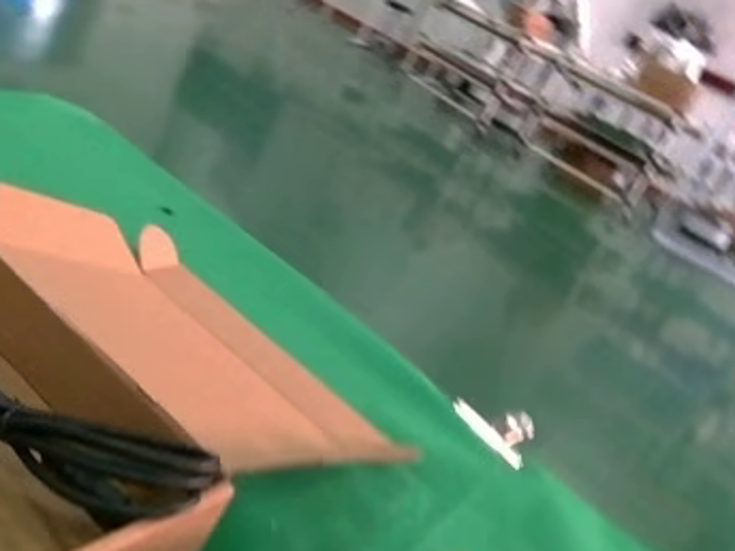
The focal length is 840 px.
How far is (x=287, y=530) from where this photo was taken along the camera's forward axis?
483 millimetres

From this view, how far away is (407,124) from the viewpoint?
4.486 metres

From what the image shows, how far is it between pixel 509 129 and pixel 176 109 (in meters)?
2.417

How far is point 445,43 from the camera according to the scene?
210.95 inches

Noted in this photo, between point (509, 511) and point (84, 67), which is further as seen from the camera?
point (84, 67)

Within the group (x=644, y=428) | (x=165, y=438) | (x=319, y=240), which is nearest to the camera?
(x=165, y=438)

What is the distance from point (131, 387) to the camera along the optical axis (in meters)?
0.450

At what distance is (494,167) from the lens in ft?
14.735

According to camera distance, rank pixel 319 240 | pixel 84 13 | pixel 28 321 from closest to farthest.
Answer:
1. pixel 28 321
2. pixel 319 240
3. pixel 84 13

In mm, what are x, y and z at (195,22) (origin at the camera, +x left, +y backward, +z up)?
(934, -4479, 1374)

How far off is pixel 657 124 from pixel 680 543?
297.1 cm

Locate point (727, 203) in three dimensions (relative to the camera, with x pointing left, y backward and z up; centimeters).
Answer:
(-186.8, -442.6, 37.3)

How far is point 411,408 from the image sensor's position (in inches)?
26.22

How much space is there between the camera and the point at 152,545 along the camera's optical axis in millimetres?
379

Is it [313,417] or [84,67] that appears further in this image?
[84,67]

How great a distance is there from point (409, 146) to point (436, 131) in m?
0.537

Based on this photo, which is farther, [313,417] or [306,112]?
[306,112]

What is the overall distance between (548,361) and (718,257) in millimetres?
2116

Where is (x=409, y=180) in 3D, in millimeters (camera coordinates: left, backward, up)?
(-180, -3705, 419)

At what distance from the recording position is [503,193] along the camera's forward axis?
4145mm

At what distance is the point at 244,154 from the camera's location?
3.146m

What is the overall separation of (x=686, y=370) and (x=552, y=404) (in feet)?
2.987

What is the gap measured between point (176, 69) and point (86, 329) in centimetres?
342.2
